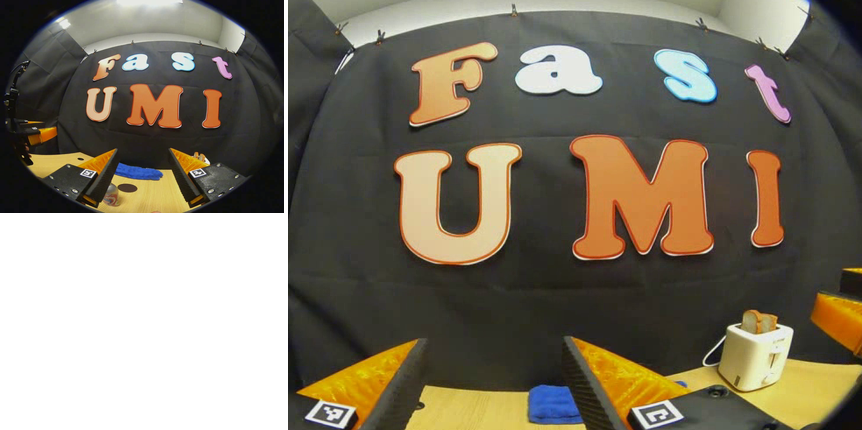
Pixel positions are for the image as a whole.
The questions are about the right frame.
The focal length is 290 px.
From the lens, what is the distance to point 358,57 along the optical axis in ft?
2.189

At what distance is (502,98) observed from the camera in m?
0.699

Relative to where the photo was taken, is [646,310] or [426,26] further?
[426,26]

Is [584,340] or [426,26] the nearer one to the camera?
[584,340]

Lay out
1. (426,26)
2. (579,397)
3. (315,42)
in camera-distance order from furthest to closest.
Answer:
(426,26)
(315,42)
(579,397)

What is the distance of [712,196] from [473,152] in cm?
62.1

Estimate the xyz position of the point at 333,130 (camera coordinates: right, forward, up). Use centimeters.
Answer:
(-69.9, 57.5, 31.6)

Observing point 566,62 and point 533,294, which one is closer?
point 533,294

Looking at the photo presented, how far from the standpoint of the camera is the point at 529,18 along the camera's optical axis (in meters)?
0.796

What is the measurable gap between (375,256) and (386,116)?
0.480 m

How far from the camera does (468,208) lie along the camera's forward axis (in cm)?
62.7

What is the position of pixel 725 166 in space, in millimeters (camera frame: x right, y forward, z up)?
(424, 687, 147)

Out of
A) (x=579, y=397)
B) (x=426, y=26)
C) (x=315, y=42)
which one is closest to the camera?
(x=579, y=397)

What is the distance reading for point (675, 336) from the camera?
2.056 ft

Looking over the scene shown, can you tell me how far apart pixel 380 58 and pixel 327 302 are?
95.0 centimetres

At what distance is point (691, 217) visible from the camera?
0.659m

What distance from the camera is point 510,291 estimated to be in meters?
0.606

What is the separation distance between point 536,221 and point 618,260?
0.216 metres

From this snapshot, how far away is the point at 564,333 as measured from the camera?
61.0cm

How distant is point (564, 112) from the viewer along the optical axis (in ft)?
2.286

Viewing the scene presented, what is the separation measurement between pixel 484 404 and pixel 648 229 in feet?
2.011

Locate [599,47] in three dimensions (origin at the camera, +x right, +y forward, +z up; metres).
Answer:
(0.125, 0.780, 0.619)

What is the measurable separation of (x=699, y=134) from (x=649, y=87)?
0.217 meters
